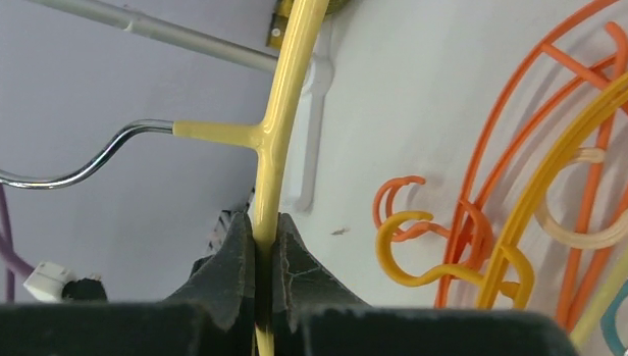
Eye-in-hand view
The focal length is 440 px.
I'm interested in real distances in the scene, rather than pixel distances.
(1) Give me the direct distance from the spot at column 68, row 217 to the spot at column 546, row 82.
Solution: 66.1 centimetres.
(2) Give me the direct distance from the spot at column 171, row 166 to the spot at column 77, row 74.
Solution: 20.5 centimetres.
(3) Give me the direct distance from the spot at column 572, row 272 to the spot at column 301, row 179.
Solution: 33.3 centimetres.
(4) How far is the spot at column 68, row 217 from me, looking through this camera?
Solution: 66.5 centimetres.
